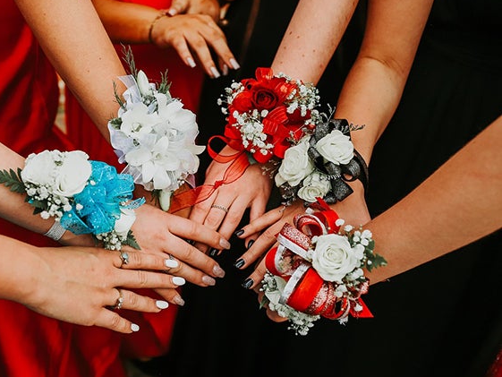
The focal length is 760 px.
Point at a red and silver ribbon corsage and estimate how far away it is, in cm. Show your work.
Position in the image: (319, 269)
Edges: (291, 326), (344, 226)
Apparent size = √((344 - 291)² + (326 - 226)²) = 113 px
Physical size ≈ 11.5 cm
Distance = focal length × physical size / apparent size = 760 × 11.5 / 113 = 77.3 cm
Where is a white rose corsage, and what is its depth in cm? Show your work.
Position in the image: (155, 136)
Edges: (128, 48), (167, 209)
Apparent size = √((167 - 128)² + (209 - 48)²) = 166 px
Physical size ≈ 18.3 cm
Distance = focal length × physical size / apparent size = 760 × 18.3 / 166 = 83.8 cm
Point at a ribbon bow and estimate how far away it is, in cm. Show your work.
Position in the image: (304, 273)
Edges: (293, 220), (333, 319)
Apparent size = √((333 - 293)² + (319 - 220)²) = 107 px
Physical size ≈ 10.8 cm
Distance = focal length × physical size / apparent size = 760 × 10.8 / 107 = 76.7 cm
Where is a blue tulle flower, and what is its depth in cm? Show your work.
Position in the image: (98, 201)
Edges: (74, 233), (119, 174)
Apparent size = √((119 - 74)² + (233 - 174)²) = 74 px
Physical size ≈ 7.8 cm
Distance = focal length × physical size / apparent size = 760 × 7.8 / 74 = 80.1 cm
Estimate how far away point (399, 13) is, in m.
0.865
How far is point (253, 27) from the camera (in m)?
1.016
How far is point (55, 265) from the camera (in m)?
0.795
